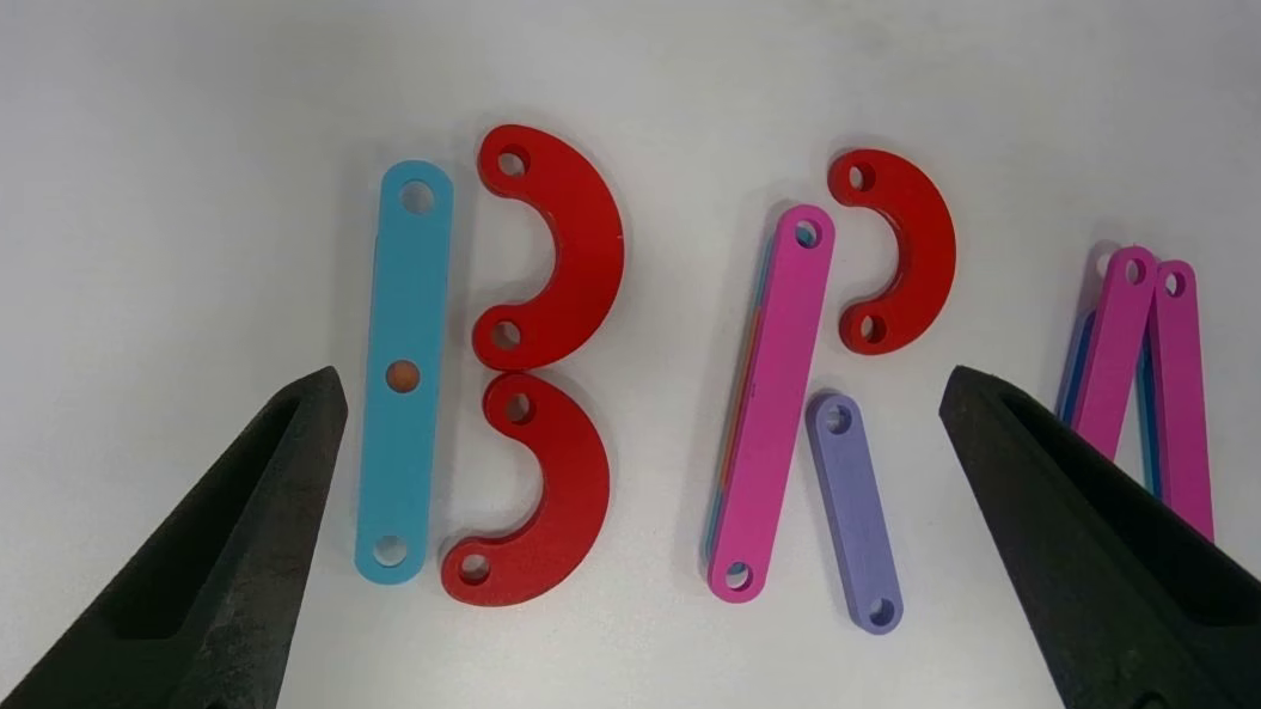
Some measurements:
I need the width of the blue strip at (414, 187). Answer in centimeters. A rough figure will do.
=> Roughly 2 cm.
